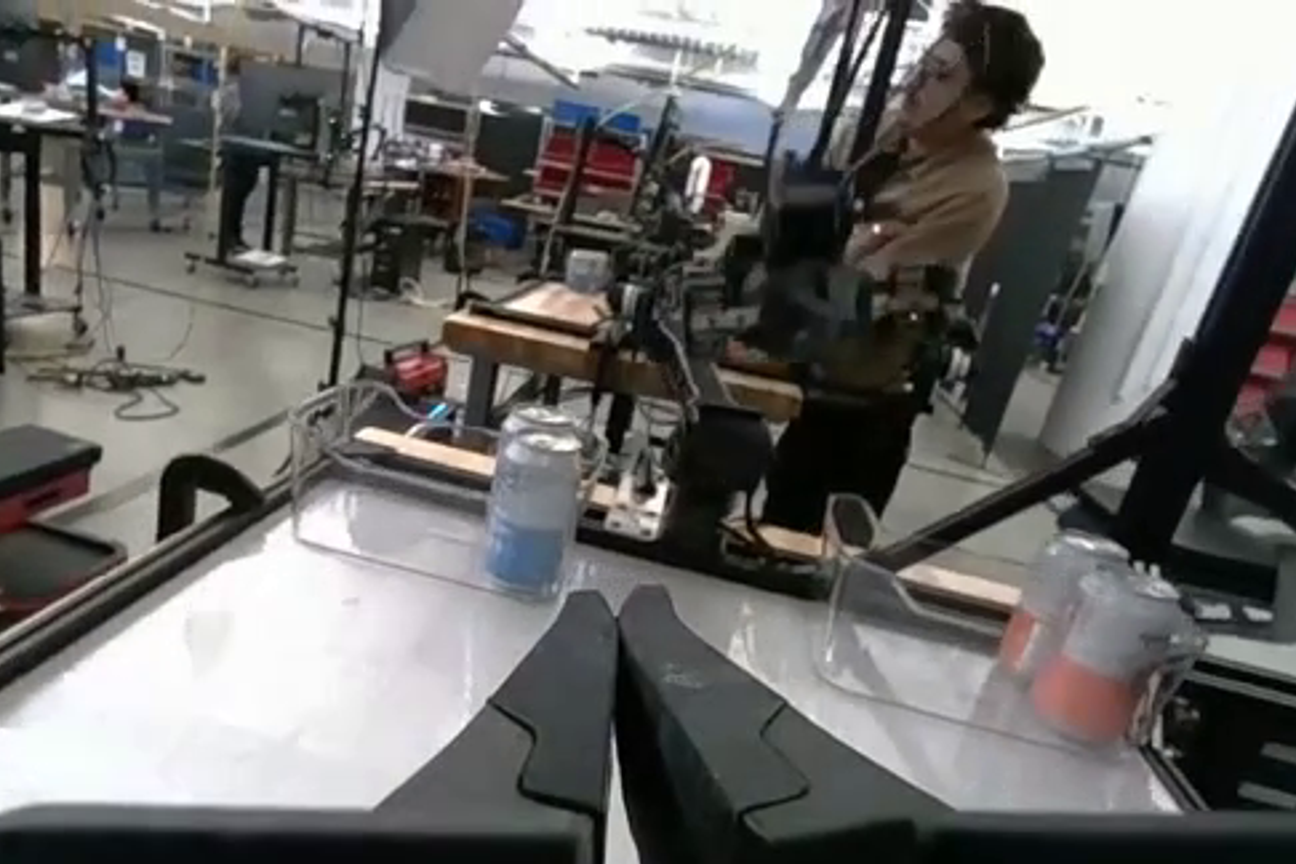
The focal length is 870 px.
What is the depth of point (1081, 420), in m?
4.13
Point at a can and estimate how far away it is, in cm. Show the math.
Location: (1076, 556)
Edges: (998, 660), (1100, 537)
Apparent size = sqrt((1100 - 998)^2 + (660 - 537)^2) = 160 px
Physical size: about 12.7 cm
Distance = focal length * physical size / apparent size = 870 * 12.7 / 160 = 69.1 cm
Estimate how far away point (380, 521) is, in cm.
79.9
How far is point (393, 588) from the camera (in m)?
0.69
